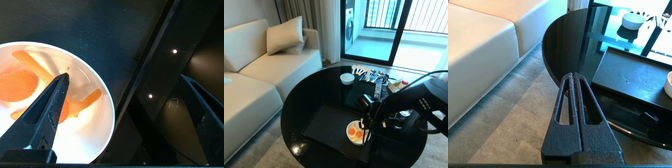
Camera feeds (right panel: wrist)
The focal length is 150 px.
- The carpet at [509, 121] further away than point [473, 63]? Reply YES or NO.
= YES
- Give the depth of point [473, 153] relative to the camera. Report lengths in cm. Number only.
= 75.8
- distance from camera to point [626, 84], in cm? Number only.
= 53.0
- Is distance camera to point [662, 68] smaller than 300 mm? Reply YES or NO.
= NO
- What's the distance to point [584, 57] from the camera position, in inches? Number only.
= 24.8
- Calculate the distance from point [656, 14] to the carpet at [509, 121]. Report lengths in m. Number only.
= 1.150
